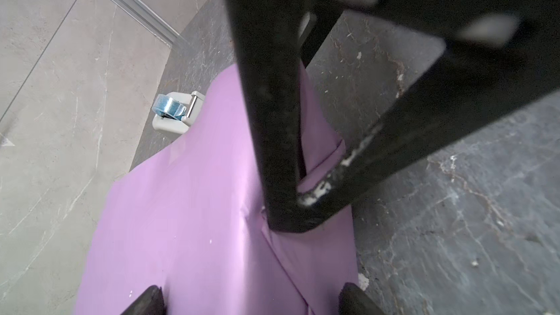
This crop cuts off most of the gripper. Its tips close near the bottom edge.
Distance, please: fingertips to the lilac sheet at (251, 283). Estimated at 3.7 cm.
